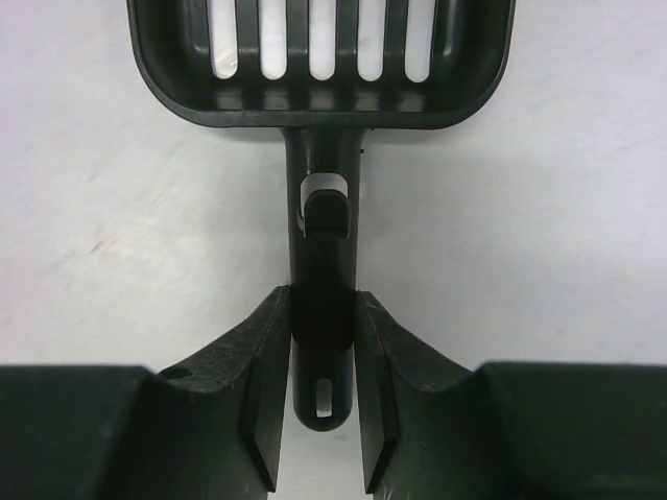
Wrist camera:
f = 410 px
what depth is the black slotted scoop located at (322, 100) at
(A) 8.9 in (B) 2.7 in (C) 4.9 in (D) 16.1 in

C

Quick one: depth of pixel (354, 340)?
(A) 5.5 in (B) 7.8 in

A

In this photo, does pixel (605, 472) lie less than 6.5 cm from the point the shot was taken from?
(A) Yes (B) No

A

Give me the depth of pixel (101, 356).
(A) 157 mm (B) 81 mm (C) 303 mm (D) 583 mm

A

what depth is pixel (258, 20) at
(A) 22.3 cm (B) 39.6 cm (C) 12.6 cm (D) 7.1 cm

C

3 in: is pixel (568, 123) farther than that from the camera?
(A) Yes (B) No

A

